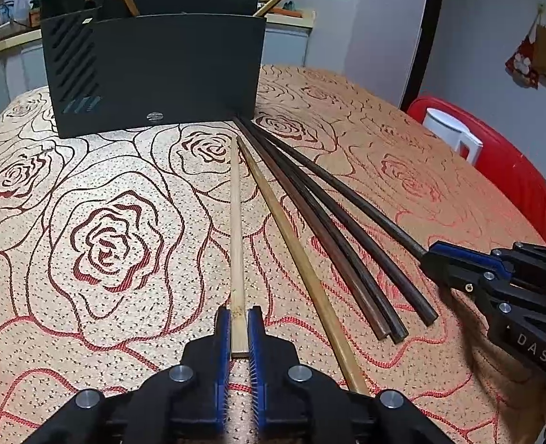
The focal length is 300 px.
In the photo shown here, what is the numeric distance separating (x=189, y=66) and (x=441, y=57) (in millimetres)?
2357

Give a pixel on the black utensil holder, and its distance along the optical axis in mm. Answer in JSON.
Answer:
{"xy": [168, 74], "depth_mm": 241}

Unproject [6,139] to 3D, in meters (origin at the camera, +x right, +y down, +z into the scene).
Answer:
(-0.299, -0.105, 0.229)

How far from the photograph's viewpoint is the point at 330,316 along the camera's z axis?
138 millimetres

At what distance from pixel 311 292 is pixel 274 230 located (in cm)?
4.8

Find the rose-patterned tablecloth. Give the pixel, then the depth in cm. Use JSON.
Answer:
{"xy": [43, 223], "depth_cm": 15.0}

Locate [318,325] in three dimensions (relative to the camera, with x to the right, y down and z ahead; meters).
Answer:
(0.023, 0.049, 0.136)

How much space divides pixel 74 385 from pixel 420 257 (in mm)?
211

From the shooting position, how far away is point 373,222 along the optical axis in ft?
0.680

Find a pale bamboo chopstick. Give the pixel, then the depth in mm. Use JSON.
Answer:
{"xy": [237, 233], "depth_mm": 173}

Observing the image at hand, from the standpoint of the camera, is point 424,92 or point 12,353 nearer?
point 12,353

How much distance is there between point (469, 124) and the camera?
73.3 cm

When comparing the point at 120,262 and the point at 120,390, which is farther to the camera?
the point at 120,262

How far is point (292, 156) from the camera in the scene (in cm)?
25.6

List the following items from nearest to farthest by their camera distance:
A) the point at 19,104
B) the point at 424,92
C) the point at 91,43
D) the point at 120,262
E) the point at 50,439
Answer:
the point at 50,439 → the point at 120,262 → the point at 91,43 → the point at 19,104 → the point at 424,92

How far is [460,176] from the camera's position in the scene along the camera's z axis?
1.051 feet

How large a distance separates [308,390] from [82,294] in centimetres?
11.6

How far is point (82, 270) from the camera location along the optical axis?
13.2cm

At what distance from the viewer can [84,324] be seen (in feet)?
0.362

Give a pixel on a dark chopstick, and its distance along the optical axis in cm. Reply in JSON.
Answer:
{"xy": [344, 193], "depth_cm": 22.4}

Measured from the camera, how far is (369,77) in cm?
95.2
